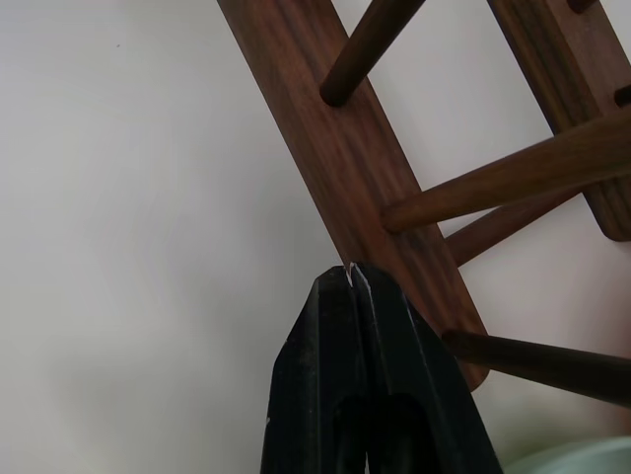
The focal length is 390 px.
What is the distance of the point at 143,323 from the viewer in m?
0.14

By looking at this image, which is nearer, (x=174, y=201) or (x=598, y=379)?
(x=598, y=379)

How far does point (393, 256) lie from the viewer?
0.12 m

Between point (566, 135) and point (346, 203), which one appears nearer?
point (566, 135)

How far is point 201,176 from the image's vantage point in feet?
0.48

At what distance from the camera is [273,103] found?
12.7cm

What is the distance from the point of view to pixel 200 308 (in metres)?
0.14

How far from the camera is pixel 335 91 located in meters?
0.11

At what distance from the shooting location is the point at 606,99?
16.0 centimetres

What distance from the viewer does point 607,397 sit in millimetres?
84

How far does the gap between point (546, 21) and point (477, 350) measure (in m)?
0.14

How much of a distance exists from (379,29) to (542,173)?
46mm

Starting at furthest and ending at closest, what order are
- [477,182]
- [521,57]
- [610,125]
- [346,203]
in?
1. [521,57]
2. [346,203]
3. [477,182]
4. [610,125]

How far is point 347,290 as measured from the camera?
0.08m

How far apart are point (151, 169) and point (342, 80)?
0.08 metres

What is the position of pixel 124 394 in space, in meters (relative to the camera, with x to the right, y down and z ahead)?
(-0.064, 0.053, 0.134)

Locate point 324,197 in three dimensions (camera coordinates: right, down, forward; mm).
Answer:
(4, -12, 121)

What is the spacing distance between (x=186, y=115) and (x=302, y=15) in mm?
55

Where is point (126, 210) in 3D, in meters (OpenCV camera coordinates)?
(-0.065, -0.010, 0.139)

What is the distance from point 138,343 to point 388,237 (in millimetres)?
93

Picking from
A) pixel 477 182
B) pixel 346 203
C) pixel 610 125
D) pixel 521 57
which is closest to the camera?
pixel 610 125

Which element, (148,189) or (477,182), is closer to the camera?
(477,182)
